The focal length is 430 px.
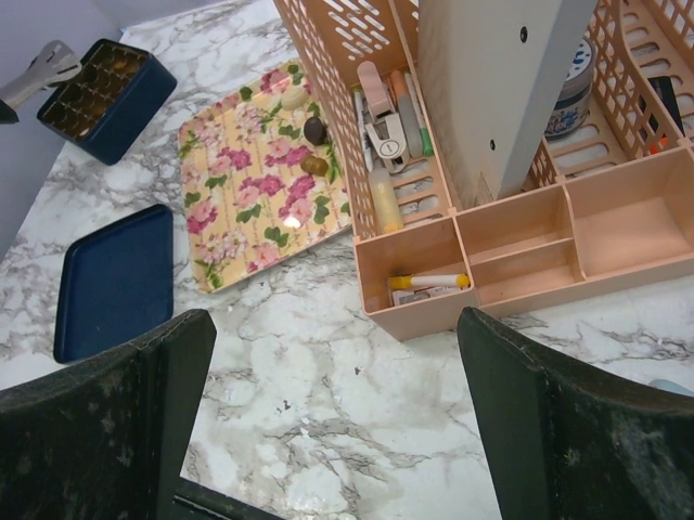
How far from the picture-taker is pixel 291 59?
617 millimetres

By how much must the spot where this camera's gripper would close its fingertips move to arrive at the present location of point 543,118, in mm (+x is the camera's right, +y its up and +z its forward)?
(123, 107, 105)

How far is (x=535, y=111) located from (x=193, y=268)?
0.402 m

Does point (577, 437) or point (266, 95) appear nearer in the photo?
point (577, 437)

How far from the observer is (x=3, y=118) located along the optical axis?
0.448m

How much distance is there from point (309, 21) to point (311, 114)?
0.475 feet

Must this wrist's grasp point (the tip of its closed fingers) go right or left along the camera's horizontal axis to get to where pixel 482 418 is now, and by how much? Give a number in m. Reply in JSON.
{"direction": "right", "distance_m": 0.044}

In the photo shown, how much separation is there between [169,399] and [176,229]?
19.41 inches

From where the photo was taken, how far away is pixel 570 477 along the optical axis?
0.073 meters

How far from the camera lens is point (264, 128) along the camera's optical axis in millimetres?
570

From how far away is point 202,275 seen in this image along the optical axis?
505 millimetres

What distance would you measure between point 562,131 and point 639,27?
146 mm

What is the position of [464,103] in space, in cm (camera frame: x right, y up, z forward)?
(9.5, 13.2, 35.0)

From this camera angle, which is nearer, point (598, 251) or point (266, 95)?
point (598, 251)

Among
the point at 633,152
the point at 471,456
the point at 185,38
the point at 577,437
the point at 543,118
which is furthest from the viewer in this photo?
the point at 185,38

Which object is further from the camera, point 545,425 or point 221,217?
point 221,217

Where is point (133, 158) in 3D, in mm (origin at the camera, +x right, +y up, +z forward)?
(-340, 164, 663)

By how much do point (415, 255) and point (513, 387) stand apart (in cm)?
27.9

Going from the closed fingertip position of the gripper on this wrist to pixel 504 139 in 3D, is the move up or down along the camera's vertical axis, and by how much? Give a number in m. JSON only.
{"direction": "up", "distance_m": 0.103}

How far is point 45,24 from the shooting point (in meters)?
0.761

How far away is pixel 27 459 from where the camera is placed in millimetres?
65

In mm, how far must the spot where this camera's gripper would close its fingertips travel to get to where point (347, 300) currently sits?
283

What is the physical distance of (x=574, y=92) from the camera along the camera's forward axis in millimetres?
361

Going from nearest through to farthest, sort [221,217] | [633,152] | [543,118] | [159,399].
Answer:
[159,399] → [543,118] → [633,152] → [221,217]

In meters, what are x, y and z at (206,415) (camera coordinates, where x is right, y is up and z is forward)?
(-0.150, -0.159, 0.439)

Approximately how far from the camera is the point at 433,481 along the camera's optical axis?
0.341 meters

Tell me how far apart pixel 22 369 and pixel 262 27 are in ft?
2.013
